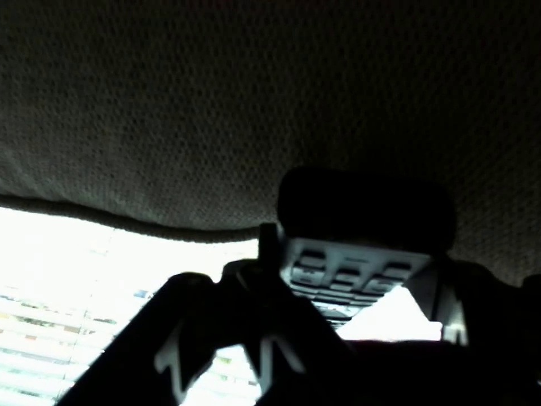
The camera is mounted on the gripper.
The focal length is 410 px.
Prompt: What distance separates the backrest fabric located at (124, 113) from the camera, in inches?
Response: Approximately 6.4 in.

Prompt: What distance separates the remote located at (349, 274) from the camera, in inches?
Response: Approximately 5.3 in.

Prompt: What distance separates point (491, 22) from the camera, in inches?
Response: Approximately 4.8 in.

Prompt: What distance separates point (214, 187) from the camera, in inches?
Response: Approximately 6.9 in.

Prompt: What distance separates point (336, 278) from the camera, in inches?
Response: Approximately 5.5 in.

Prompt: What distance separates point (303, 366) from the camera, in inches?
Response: Approximately 3.1 in.

